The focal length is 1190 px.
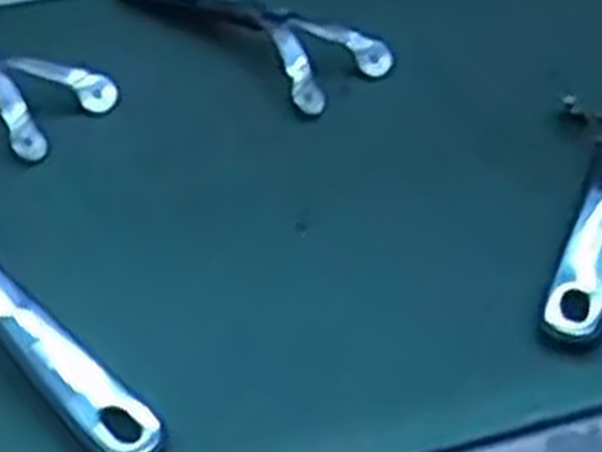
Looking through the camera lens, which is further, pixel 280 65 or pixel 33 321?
pixel 280 65

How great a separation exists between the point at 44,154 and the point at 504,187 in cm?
27.7

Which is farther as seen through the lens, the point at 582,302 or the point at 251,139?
the point at 251,139

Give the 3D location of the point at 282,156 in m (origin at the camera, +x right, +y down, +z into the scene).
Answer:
(-0.012, -0.044, 0.749)

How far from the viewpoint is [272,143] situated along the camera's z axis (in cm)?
75.1

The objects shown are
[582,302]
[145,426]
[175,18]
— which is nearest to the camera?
[145,426]

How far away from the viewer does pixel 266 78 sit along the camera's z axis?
2.546 feet

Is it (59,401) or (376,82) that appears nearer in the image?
(59,401)

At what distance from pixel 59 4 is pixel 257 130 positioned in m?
0.212

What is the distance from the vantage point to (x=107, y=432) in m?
0.538

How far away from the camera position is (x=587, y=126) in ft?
2.411

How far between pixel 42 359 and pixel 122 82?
27.9 cm

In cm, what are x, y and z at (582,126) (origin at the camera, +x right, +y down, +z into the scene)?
(17.2, -6.1, 74.1)

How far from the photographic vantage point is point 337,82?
785 millimetres

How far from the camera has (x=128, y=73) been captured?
0.795m

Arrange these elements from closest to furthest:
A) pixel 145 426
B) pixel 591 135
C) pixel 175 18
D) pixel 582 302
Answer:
1. pixel 145 426
2. pixel 582 302
3. pixel 591 135
4. pixel 175 18

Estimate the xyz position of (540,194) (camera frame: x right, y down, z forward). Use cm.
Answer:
(13.4, -1.8, 67.8)

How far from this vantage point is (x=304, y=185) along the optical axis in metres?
0.742

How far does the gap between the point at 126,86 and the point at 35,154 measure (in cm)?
10.1

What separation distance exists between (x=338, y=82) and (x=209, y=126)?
93 mm

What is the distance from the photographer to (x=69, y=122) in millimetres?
763

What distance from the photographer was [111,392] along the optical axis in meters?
0.565
